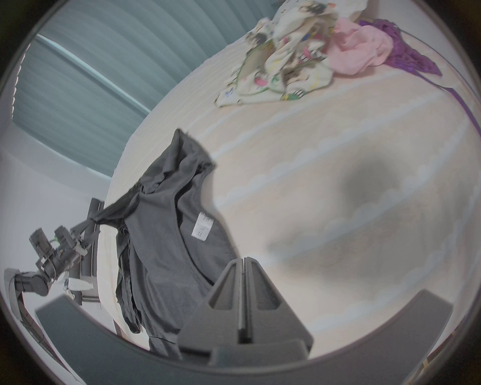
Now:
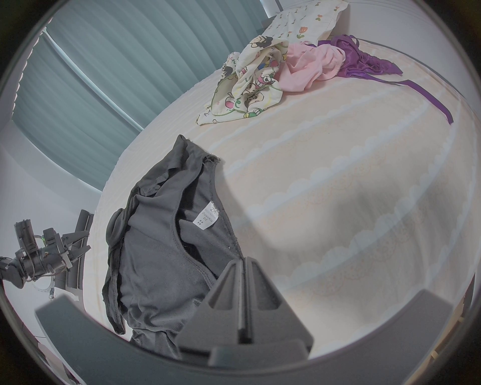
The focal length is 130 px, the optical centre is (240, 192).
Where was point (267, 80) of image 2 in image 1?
[316, 54]
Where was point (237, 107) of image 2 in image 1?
[273, 85]
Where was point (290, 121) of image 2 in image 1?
[348, 113]
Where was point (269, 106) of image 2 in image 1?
[315, 88]
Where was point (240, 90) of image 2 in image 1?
[279, 64]
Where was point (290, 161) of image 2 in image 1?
[357, 173]
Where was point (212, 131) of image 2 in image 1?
[237, 115]
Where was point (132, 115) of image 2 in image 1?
[138, 98]
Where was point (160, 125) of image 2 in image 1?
[169, 107]
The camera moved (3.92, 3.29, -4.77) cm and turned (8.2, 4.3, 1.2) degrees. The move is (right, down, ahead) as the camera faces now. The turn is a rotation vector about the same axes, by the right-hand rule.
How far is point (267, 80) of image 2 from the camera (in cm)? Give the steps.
Match in image 1: (316, 54)
Lens distortion: too large to triangulate
Depth by eye ≈ 18.3 cm
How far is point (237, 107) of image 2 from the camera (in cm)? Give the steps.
Match in image 1: (273, 85)
Lens distortion: too large to triangulate
Depth by eye ≈ 22.6 cm
